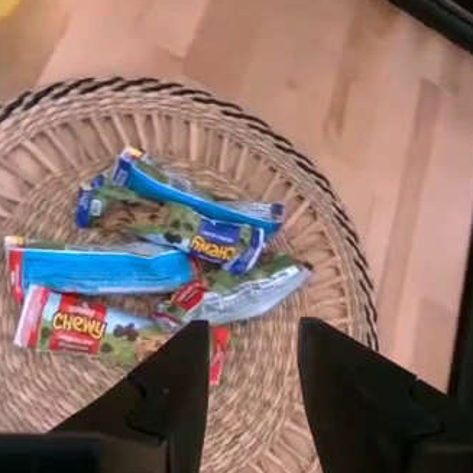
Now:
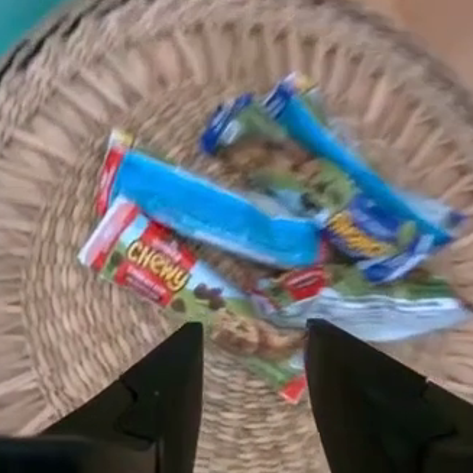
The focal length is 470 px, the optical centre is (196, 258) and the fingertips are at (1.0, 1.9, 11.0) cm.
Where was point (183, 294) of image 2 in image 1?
[106, 338]
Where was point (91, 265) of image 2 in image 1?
[27, 345]
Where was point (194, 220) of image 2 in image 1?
[94, 281]
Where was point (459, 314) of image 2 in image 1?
[303, 274]
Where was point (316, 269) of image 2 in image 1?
[194, 282]
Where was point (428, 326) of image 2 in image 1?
[286, 290]
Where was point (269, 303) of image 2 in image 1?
[170, 319]
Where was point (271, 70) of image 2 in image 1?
[108, 147]
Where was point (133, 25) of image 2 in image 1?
out of view
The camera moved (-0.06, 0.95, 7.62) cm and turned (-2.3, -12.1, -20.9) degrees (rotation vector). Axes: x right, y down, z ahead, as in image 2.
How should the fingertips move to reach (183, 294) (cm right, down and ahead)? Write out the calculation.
Same point in image 1: (106, 338)
Lens distortion: small
Without the rotation = (106, 338) rotated by (2.3, 12.1, 20.9) degrees = (186, 299)
Parallax in y = 299 - 294 = 5 px, too small to triangulate
Depth by eye ~ 24.2 cm
Right of the camera = (x - centre x) * depth / focal length = (183 - 196) * 24.2 / 470 = -0.7 cm
Down from the camera = (y - centre y) * depth / focal length = (294 - 258) * 24.2 / 470 = 1.9 cm
Offset = (right, down, depth) - fingertips = (-0.7, 1.9, 24.2) - (1.0, 1.9, 11.0) = (-1.7, 0.0, 13.2) cm
Between the fingers? no
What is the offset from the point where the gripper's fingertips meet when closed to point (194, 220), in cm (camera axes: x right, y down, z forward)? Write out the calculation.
Same point in image 1: (94, 281)
Lens distortion: small
Without the rotation = (94, 281) rotated by (2.3, 12.1, 20.9) degrees = (195, 243)
Parallax in y = 243 - 220 = 23 px
Pixels from centre = 243 - 258 = -15 px
Depth = (focal length * move down - pixels from centre * move ahead) / parallax = (470 * 0.95 - (-15) * 7.62) / 23 = (446.5 - (-114.3)) / 23 = 560.8 / 23 = 24.4 cm
Right of the camera = (x - centre x) * depth / focal length = (194 - 196) * 24.4 / 470 = -0.1 cm
Down from the camera = (y - centre y) * depth / focal length = (220 - 258) * 24.4 / 470 = -2.0 cm
Offset = (right, down, depth) - fingertips = (-0.1, -2.0, 24.4) - (1.0, 1.9, 11.0) = (-1.1, -3.9, 13.4) cm
Between the fingers? no
